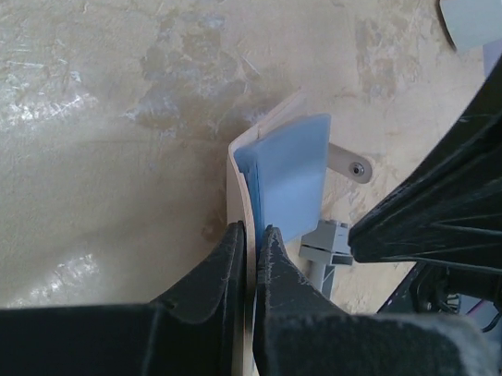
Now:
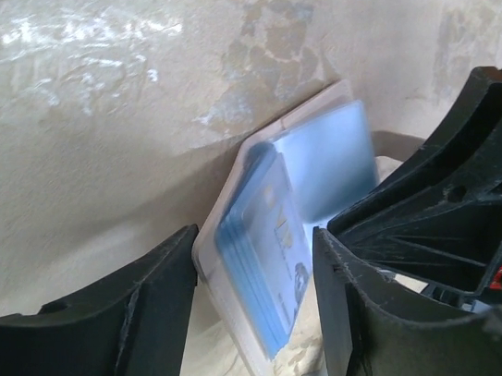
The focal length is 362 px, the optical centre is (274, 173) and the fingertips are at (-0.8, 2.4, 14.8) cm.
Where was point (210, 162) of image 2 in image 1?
[142, 154]
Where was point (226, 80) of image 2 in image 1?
[149, 80]
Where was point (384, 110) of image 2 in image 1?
[313, 107]
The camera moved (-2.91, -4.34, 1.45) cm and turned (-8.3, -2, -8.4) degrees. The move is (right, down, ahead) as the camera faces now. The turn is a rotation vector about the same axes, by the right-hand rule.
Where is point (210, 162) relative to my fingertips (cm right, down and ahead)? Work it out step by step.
Same point in image 1: (142, 154)
Lens distortion: small
Without the rotation = (142, 154) rotated by (8.3, 2, 8.4) degrees = (161, 83)
Parallax in y = 83 - 162 = -79 px
Pixels from centre = 83 - 173 = -90 px
Depth = (focal length × move down - pixels from centre × move ahead) / parallax = (362 × (-4.34) - (-90) × 1.45) / (-79) = (-1571.08 - (-130.5)) / (-79) = -1440.58 / (-79) = 18.2 cm
Right of the camera = (x - centre x) × depth / focal length = (210 - 274) × 18.2 / 362 = -3.2 cm
Down from the camera = (y - centre y) × depth / focal length = (162 - 173) × 18.2 / 362 = -0.6 cm
From the fingertips = (right, down, depth) - fingertips = (-3.2, -0.6, 18.2) - (-0.8, 2.4, 14.8) = (-2.4, -3.0, 3.4) cm
Between the fingers? no
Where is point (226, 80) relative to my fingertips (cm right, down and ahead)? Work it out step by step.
Same point in image 1: (149, 80)
Lens distortion: small
Without the rotation = (149, 80) rotated by (8.3, 2, 8.4) degrees = (176, 6)
Parallax in y = 6 - 80 = -74 px
Pixels from centre = 6 - 173 = -167 px
Depth = (focal length × move down - pixels from centre × move ahead) / parallax = (362 × (-4.34) - (-167) × 1.45) / (-74) = (-1571.08 - (-242.15)) / (-74) = -1328.93 / (-74) = 18.0 cm
Right of the camera = (x - centre x) × depth / focal length = (226 - 274) × 18.0 / 362 = -2.4 cm
Down from the camera = (y - centre y) × depth / focal length = (80 - 173) × 18.0 / 362 = -4.6 cm
From the fingertips = (right, down, depth) - fingertips = (-2.4, -4.6, 18.0) - (-0.8, 2.4, 14.8) = (-1.6, -7.0, 3.2) cm
Between the fingers? no
